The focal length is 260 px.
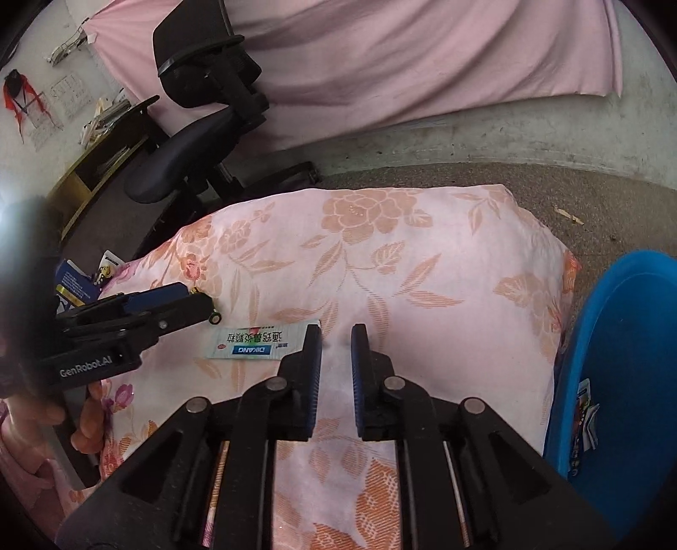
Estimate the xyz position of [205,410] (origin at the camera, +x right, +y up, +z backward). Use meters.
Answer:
(-0.040, -0.044, -0.065)

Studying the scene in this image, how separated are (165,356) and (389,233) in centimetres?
18.2

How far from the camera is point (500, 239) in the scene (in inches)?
5.09

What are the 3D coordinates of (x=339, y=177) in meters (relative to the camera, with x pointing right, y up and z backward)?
(0.025, 0.396, -1.074)

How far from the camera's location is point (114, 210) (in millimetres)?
909

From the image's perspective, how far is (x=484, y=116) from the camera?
0.69 metres

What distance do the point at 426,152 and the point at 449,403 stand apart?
1021mm

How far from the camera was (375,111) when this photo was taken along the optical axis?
740mm

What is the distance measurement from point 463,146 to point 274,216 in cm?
92.7

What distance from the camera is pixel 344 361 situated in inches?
4.81

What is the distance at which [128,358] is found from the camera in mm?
93

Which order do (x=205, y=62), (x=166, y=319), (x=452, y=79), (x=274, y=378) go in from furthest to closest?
(x=452, y=79) > (x=205, y=62) > (x=166, y=319) > (x=274, y=378)

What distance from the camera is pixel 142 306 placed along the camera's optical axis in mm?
167

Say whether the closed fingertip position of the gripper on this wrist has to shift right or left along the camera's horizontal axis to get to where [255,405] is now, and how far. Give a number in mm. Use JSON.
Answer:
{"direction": "left", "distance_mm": 25}

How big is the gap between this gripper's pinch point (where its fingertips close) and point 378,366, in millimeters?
40

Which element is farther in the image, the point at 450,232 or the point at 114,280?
the point at 114,280

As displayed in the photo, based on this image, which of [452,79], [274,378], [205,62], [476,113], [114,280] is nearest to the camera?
[274,378]

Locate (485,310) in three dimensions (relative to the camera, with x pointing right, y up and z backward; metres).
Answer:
(0.073, -0.019, -0.108)

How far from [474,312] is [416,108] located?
82.7 centimetres

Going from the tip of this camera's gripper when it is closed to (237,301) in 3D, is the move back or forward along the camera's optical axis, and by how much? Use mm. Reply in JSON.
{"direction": "forward", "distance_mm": 43}

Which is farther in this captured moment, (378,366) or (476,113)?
(476,113)

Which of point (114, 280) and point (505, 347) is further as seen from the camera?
point (114, 280)

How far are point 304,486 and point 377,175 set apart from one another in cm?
105.4

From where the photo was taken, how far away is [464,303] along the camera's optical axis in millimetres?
115

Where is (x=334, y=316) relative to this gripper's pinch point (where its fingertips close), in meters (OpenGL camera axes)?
(-0.001, 0.011, -0.012)

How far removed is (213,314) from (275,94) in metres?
0.87

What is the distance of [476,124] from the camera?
0.73 metres
